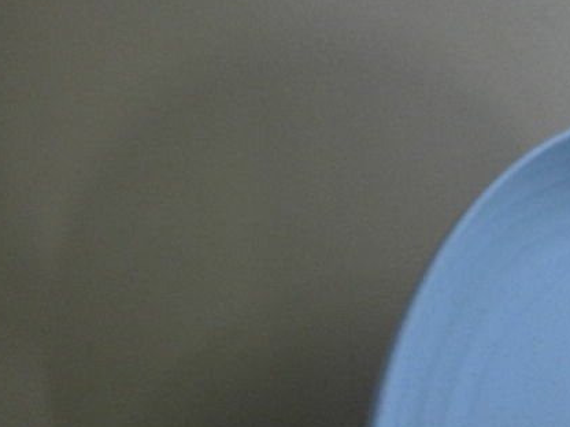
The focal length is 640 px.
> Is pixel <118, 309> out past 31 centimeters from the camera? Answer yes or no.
no
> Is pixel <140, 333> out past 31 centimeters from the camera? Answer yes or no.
no
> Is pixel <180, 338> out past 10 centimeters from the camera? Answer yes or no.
yes
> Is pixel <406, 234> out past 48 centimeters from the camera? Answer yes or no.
no
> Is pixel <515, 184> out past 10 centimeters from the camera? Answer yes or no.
yes
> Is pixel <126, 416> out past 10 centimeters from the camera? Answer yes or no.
yes
